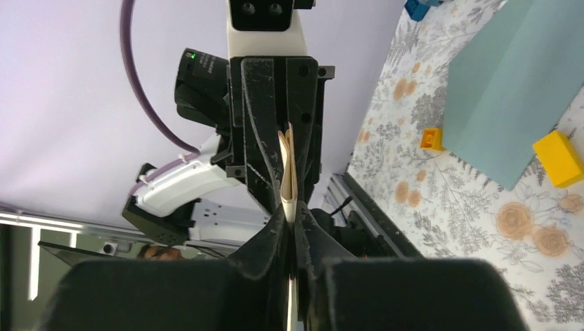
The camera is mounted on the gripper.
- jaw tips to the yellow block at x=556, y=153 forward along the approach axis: 11cm
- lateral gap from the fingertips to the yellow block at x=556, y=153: 25cm right
